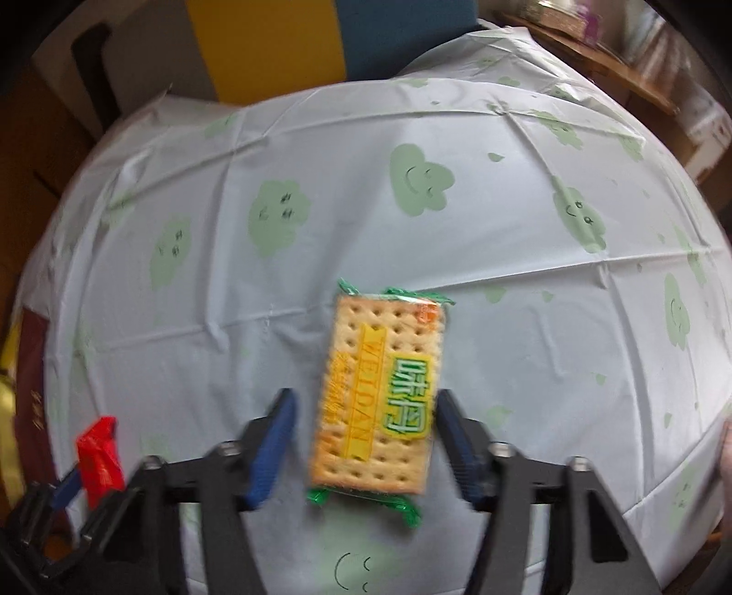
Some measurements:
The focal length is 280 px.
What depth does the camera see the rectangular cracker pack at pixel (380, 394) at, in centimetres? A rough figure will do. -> I'd estimate 11 cm.
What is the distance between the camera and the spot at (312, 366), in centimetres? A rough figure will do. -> I'd say 14 cm.
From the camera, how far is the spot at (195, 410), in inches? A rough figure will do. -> Looks like 5 in.
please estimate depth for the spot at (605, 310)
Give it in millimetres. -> The depth is 128 mm.
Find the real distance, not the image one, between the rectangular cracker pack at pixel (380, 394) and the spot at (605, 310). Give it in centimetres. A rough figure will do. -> Best guess: 15 cm.
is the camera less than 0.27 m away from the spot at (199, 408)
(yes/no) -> Yes
